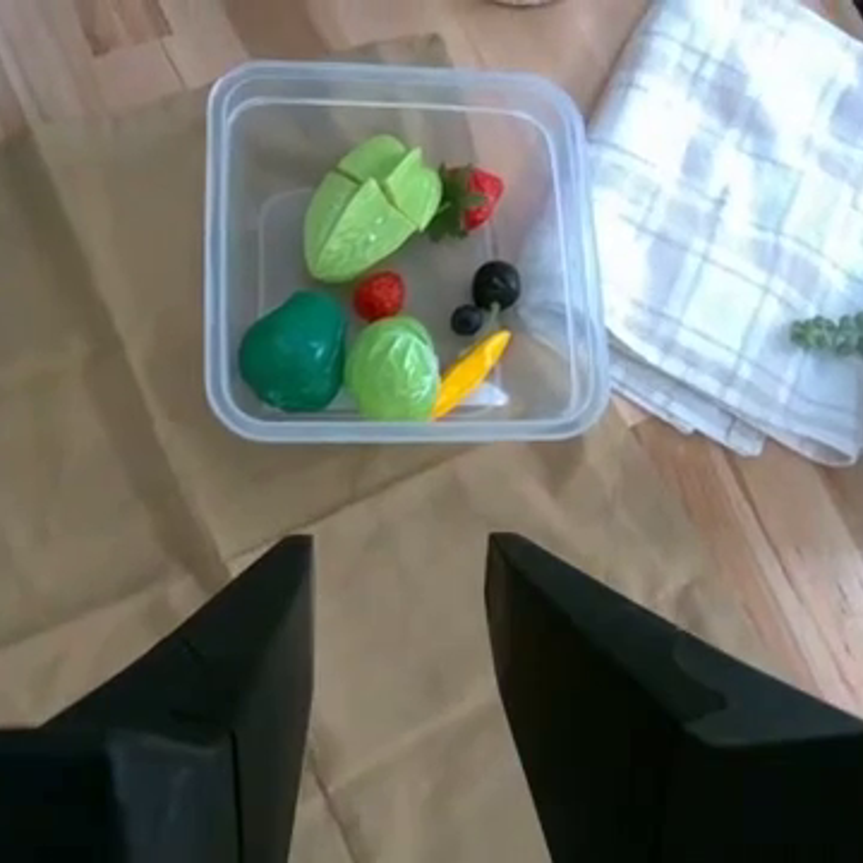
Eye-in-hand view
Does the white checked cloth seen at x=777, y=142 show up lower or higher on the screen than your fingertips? higher
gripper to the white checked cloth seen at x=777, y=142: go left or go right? right
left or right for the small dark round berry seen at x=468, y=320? right
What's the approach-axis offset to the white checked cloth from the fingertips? 0.364 m
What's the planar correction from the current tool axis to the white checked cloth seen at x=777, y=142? 0.235 m right; 0.057 m up
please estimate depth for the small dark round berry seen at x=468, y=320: 0.385 m
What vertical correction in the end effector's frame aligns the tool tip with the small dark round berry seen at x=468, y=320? 0.027 m down
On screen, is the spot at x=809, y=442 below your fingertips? no
